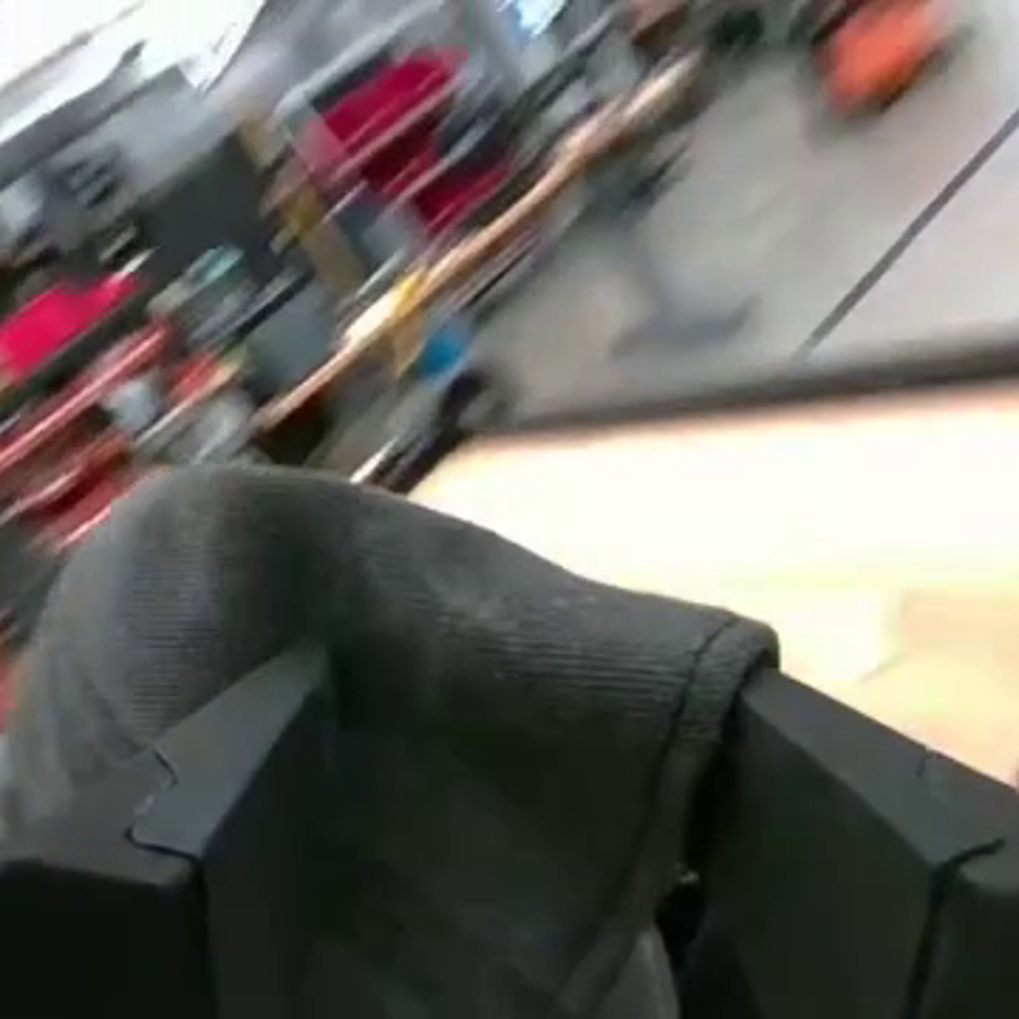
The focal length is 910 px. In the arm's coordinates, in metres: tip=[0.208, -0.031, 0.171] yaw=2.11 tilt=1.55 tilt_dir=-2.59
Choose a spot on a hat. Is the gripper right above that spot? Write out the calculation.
Hat: at (406, 680)
Spot straight below the gripper: (498, 668)
Error right in the image ≈ -0.006 m
Error up in the image ≈ -0.009 m
Image right, in the arm's axes = (cos(yaw), sin(yaw)) = (cos(2.11), sin(2.11)) = (-0.513, 0.858)
Image up, in the arm's axes = (-sin(yaw), cos(yaw)) = (-0.858, -0.513)
Move = error right × image right + error up × image up = -0.006 × (-0.513, 0.858) + (-0.009) × (-0.858, -0.513) = (0.011, -0.001) m
Goal = tip + move = (0.208, -0.031) + (0.011, -0.001) = (0.219, -0.032) m
Distance to move = √(0.011² + (-0.001)²) = 0.011 m
Lined up (within 0.02 m)? 0.011 < 0.02, so yes
